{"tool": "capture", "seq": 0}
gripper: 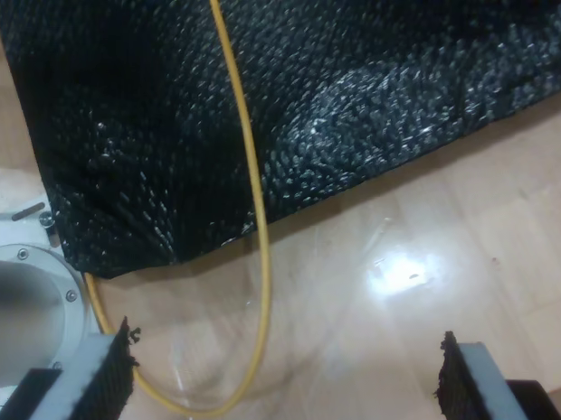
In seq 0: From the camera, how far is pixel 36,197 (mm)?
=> 481
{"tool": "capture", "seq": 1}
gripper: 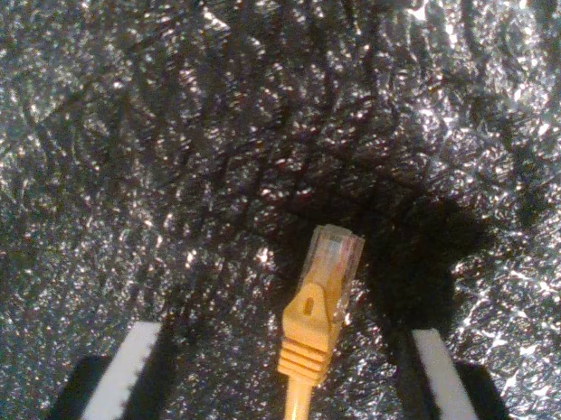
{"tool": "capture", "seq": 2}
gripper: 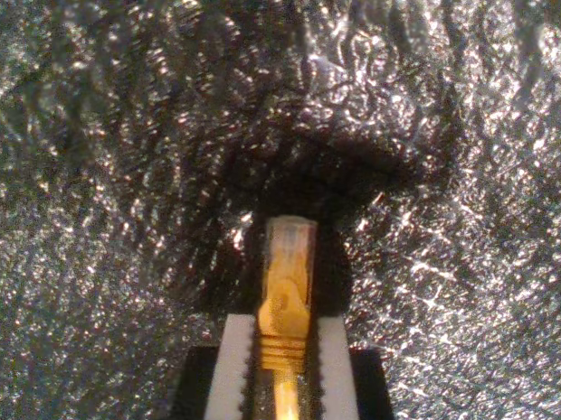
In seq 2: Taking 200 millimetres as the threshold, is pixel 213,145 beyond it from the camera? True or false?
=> false
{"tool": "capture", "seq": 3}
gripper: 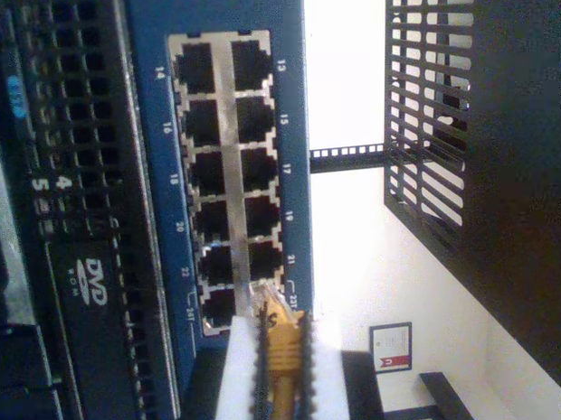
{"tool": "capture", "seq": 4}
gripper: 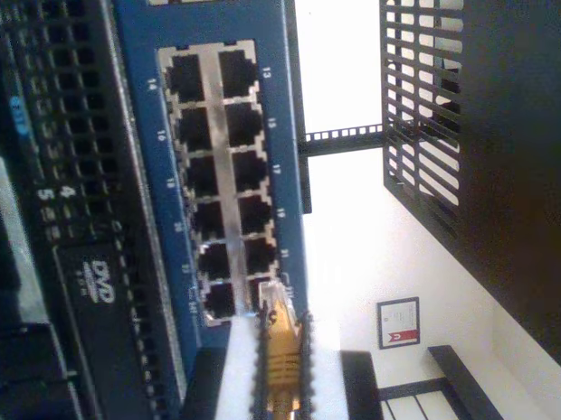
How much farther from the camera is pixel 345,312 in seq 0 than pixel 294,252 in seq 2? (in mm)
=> 285
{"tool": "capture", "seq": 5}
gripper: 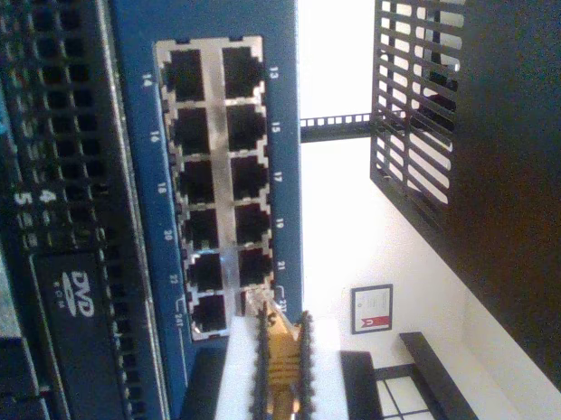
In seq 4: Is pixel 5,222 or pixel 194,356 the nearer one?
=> pixel 5,222
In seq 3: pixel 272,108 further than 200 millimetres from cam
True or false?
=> false
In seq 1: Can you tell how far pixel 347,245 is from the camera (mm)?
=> 129
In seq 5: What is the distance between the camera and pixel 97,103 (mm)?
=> 128
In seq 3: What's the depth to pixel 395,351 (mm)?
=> 4724
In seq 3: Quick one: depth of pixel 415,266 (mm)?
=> 4425
